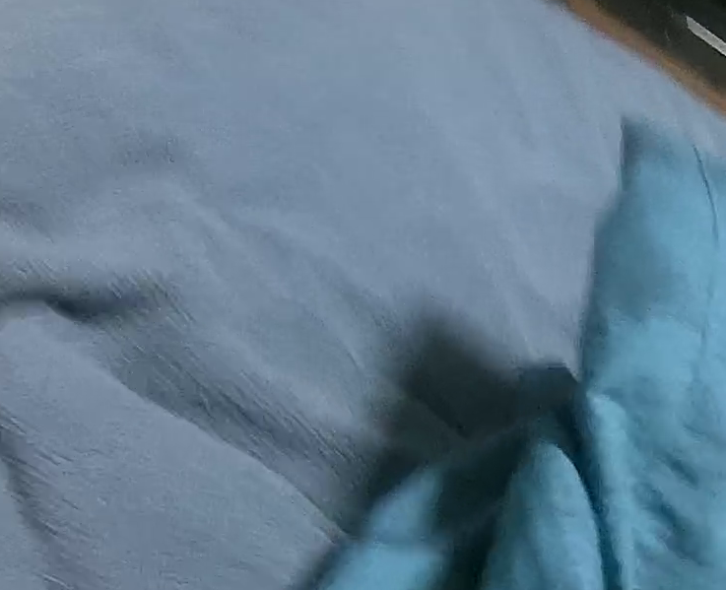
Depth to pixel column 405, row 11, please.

Around 71.8 centimeters.

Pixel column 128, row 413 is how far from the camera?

Around 25.0 centimeters.

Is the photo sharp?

No, somewhat blurry

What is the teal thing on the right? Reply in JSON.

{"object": "bunched-up cloth"}

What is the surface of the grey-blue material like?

It is wrinkled, with soft folds and fine creases.

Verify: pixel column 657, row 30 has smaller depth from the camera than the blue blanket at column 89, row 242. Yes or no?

No.

